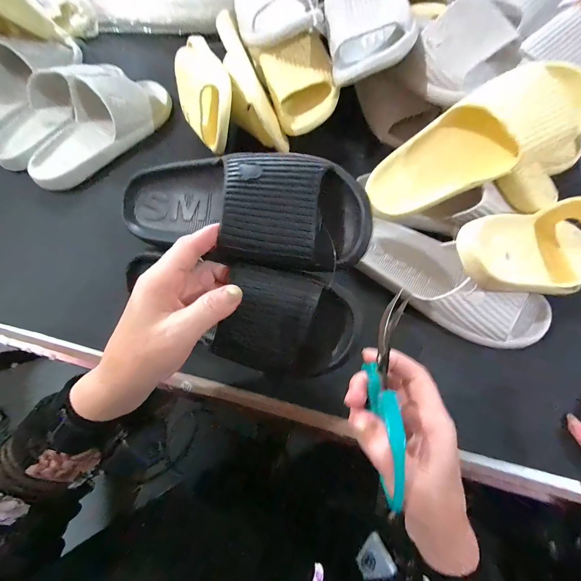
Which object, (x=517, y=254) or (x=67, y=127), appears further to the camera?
(x=67, y=127)

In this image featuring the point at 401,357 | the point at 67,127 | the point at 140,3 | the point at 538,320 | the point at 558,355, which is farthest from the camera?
the point at 140,3

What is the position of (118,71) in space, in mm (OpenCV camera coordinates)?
(-328, -417, 510)

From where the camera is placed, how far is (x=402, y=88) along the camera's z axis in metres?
0.418

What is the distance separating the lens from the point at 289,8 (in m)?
0.375

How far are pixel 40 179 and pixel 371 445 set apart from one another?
569mm

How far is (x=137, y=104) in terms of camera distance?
437mm

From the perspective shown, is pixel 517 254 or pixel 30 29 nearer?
pixel 517 254

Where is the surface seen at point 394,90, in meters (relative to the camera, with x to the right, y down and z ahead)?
(0.165, -0.316, 0.423)

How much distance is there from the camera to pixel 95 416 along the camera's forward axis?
200 millimetres

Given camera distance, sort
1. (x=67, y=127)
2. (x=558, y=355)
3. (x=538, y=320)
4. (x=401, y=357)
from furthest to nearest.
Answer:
(x=558, y=355), (x=67, y=127), (x=538, y=320), (x=401, y=357)

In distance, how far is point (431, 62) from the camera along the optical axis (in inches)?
13.63

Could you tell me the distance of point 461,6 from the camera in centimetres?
33.4

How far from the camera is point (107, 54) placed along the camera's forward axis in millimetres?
592

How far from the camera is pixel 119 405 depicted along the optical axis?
0.197m

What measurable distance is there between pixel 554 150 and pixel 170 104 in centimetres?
58.4

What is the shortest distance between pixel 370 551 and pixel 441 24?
0.588 meters

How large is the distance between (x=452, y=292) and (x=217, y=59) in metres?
0.457

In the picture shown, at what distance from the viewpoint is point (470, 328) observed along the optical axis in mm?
308

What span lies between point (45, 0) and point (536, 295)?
1049mm

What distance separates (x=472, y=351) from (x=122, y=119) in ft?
2.084

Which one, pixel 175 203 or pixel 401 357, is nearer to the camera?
pixel 401 357

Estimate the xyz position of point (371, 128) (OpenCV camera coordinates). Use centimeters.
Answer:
(13.9, -27.8, 46.0)
